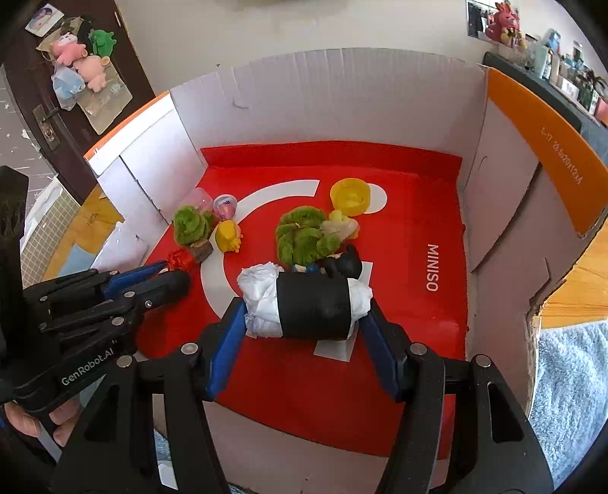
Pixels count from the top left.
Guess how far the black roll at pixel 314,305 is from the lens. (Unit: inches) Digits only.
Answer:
4.2
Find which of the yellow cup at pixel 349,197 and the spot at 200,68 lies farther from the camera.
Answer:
spot at 200,68
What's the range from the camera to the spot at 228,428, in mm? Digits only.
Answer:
91
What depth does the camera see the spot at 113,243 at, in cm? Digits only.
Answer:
15.4
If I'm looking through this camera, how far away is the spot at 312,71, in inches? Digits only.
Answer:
5.5
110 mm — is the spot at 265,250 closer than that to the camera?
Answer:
No.
